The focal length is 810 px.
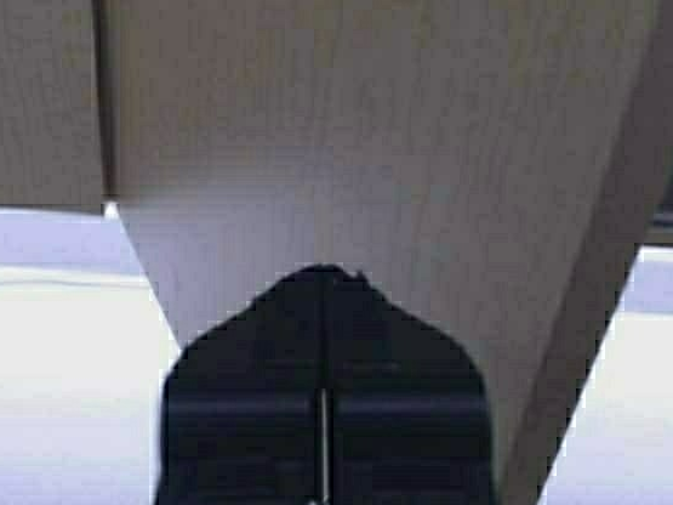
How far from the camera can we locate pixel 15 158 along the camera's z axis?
1.840ft

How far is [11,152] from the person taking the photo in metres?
0.557

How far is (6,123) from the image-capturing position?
54.6cm

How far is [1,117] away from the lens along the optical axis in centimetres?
54.5
